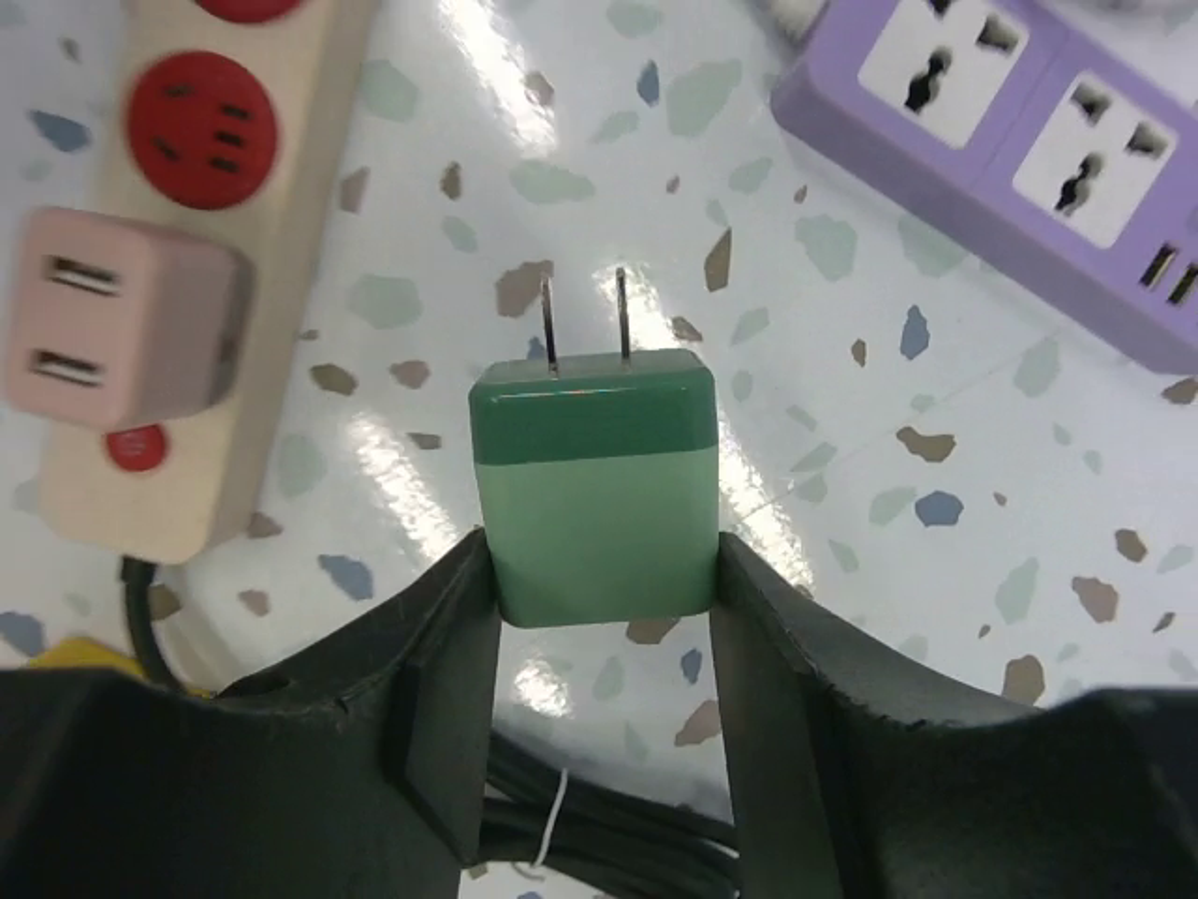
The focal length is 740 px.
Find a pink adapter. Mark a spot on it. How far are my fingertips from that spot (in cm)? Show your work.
Where the fingertips would meet: at (606, 549), depth ≈ 14.9 cm
Pink adapter: at (122, 328), depth ≈ 13.9 cm
Ahead = object depth − fingertip depth = 13.9 − 14.9 = -1.0 cm
Right of the fingertips ≈ -9.2 cm
Down from the fingertips ≈ -4.3 cm
Total distance = √(ahead² + right² + down²) = √((-1.0)² + (-9.2)² + (-4.3)²) = 10.2 cm
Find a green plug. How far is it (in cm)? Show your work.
Location: (596, 487)
Edge pixels: (474, 459), (716, 438)
Span in the image = √((716 − 474)² + (459 − 438)²) = 243 px
Actual span ≈ 3.9 cm
Depth = focal length × actual span ÷ span in the image = 740 × 3.9 ÷ 243 = 11.9 cm
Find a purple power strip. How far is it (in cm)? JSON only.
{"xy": [1011, 132], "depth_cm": 18.8}
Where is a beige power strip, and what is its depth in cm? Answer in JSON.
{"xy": [328, 169], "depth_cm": 20.1}
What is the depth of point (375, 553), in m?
0.228
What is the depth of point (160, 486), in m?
0.191
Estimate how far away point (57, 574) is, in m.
0.223
